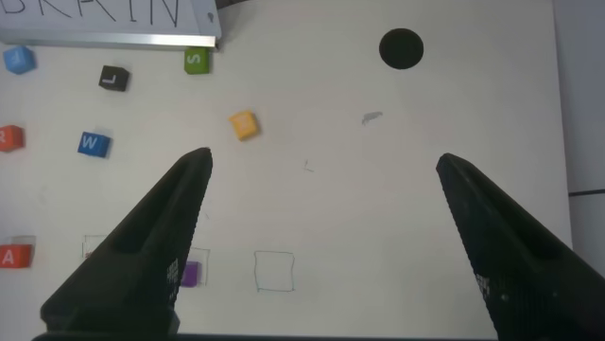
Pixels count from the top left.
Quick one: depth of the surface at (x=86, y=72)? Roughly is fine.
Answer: roughly 43 cm
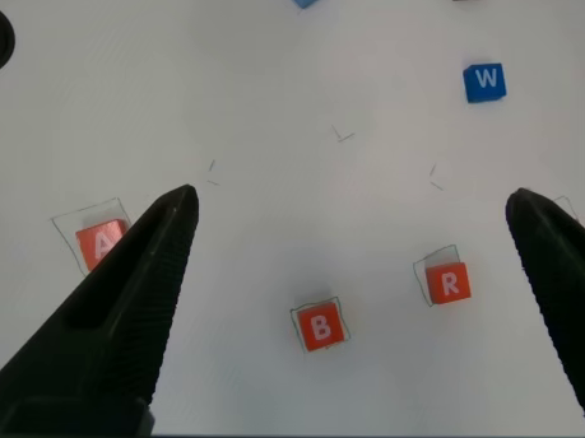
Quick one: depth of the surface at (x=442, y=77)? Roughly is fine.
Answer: roughly 35 cm
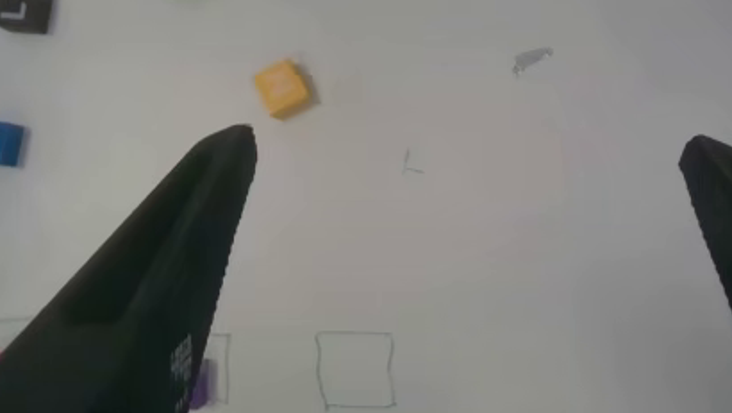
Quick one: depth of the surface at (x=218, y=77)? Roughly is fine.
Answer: roughly 41 cm
